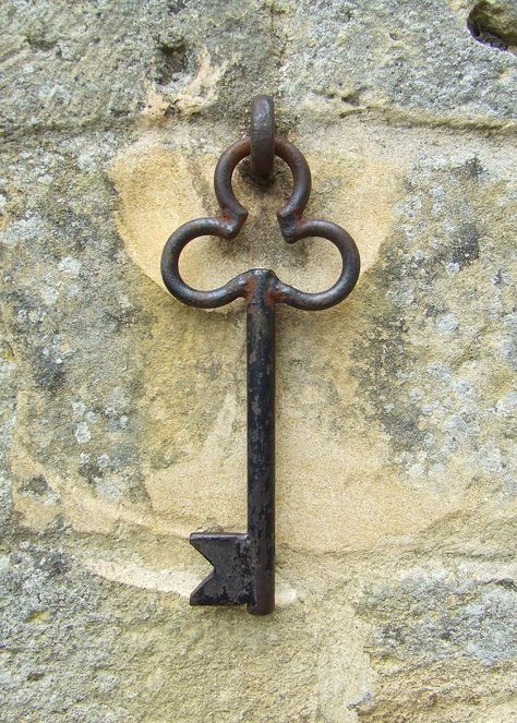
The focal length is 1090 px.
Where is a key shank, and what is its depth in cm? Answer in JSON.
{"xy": [260, 436], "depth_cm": 68.6}
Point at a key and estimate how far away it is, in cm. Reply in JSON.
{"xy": [262, 301], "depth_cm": 68.3}
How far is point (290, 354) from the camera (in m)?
0.71
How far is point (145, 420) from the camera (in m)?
0.71
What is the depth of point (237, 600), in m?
0.69
